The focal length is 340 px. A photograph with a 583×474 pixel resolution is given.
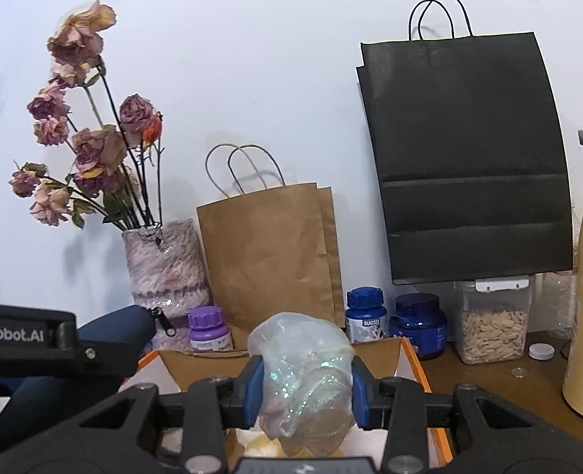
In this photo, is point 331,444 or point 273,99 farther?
point 273,99

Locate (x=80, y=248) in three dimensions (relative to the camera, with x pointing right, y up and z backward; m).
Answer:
(-0.491, -0.012, -0.694)

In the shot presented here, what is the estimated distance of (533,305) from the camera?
454 mm

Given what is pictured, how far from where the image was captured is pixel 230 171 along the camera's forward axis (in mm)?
573

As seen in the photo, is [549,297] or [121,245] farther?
[121,245]

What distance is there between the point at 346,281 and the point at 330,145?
218 mm

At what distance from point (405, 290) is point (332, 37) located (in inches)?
17.10

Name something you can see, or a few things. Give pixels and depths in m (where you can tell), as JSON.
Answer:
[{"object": "box", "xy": [414, 361], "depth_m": 0.302}, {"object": "crumpled clear glittery plastic bag", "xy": [300, 356]}, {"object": "pouch", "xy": [120, 328], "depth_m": 0.185}]

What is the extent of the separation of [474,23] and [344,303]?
0.531m

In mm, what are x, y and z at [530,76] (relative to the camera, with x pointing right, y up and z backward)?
(299, 220, -328)

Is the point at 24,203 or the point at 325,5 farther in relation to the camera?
the point at 24,203

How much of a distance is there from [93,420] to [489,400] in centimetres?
10.2

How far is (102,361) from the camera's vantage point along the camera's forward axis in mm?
133

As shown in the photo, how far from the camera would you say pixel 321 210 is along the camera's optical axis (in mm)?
505

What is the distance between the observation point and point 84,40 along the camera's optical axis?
29.6cm

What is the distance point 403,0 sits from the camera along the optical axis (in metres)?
0.463

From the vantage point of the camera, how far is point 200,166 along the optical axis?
1.925 feet

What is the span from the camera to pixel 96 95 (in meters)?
0.630
